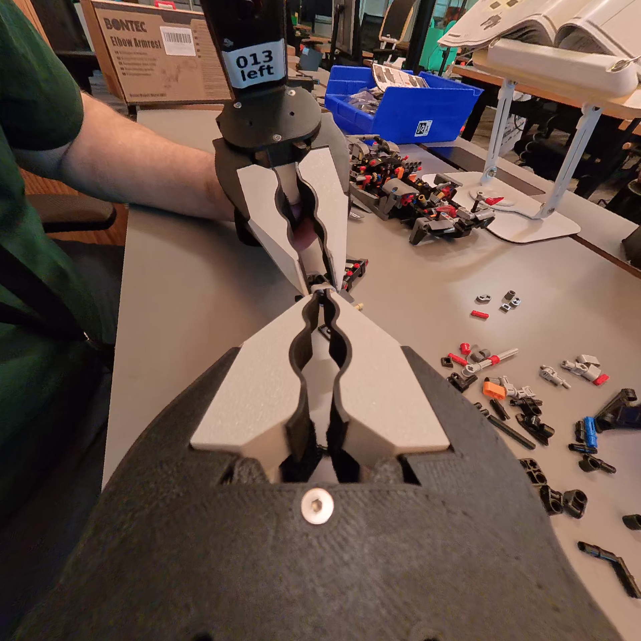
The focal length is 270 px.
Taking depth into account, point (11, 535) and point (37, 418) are 8.7 cm apart.
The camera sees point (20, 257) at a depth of 19.1 cm.
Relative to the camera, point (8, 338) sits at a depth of 16.5 cm.
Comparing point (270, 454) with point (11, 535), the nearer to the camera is point (270, 454).
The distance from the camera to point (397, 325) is 25.1 cm.
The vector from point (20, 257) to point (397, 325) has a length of 29.5 cm.
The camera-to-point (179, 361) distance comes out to 20.4 cm.
